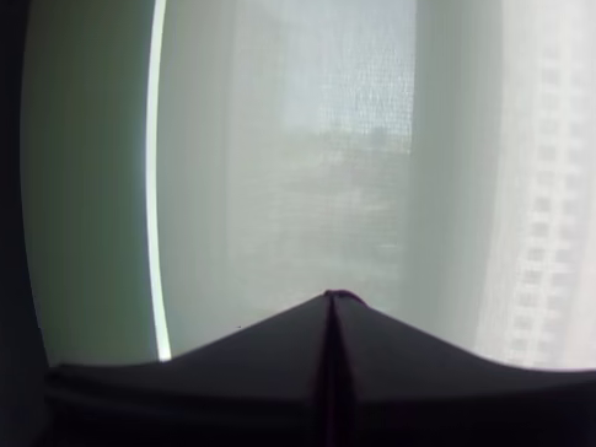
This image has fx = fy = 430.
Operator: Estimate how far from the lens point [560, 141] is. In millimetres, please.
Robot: Roughly 472 mm from the viewpoint.
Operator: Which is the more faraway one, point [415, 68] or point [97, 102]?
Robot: Point [97, 102] is deeper.
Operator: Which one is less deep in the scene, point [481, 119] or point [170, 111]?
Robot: Point [481, 119] is closer.
